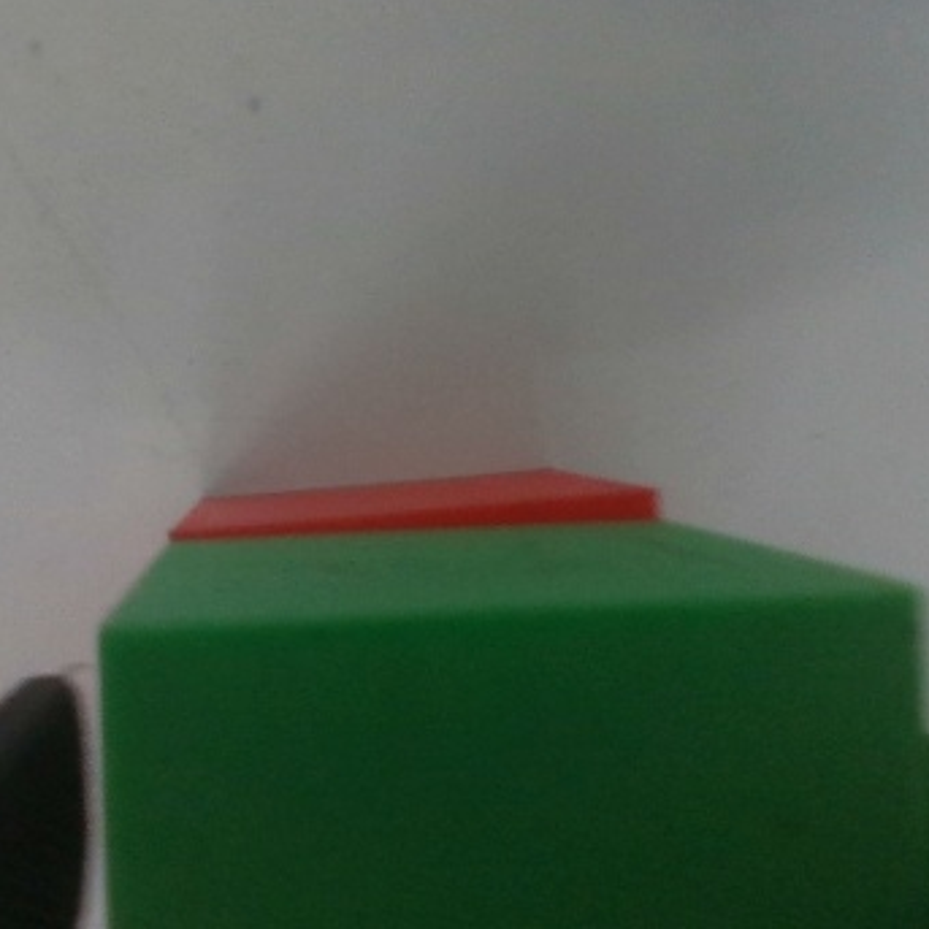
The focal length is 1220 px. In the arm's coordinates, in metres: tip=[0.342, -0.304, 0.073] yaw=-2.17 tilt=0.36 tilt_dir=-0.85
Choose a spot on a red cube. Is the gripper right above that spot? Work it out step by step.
Red cube: at (423, 507)
Going straight down, the gripper lands at: (433, 742)
Offset right in the picture ≈ 0.004 m
Offset up in the picture ≈ 0.020 m
Picture right, in the arm's axes = (cos(yaw), sin(yaw)) = (cos(-2.17), sin(-2.17)) = (-0.564, -0.826)
Picture up, in the arm's axes = (-sin(yaw), cos(yaw)) = (0.826, -0.564)
Move = offset right × picture right + offset up × picture up = 0.004 × (-0.564, -0.826) + 0.020 × (0.826, -0.564) = (0.014, -0.015) m
Goal = tip + move = (0.342, -0.304) + (0.014, -0.015) = (0.356, -0.319) m
Distance to move = √(0.014² + (-0.015)²) = 0.021 m
Lined up (within 0.02 m)? 0.021 ≥ 0.02, so no
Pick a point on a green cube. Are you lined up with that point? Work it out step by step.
Green cube: at (518, 740)
Going straight down, the gripper lands at: (433, 742)
Offset right in the picture ≈ 0.000 m
Offset up in the picture ≈ 0.013 m
Picture right, in the arm's axes = (cos(yaw), sin(yaw)) = (cos(-2.17), sin(-2.17)) = (-0.564, -0.826)
Picture up, in the arm's axes = (-sin(yaw), cos(yaw)) = (0.826, -0.564)
Move = offset right × picture right + offset up × picture up = 0.000 × (-0.564, -0.826) + 0.013 × (0.826, -0.564) = (0.011, -0.007) m
Goal = tip + move = (0.342, -0.304) + (0.011, -0.007) = (0.353, -0.311) m
Distance to move = √(0.011² + (-0.007)²) = 0.013 m
Lined up (within 0.02 m)? 0.013 < 0.02, so yes
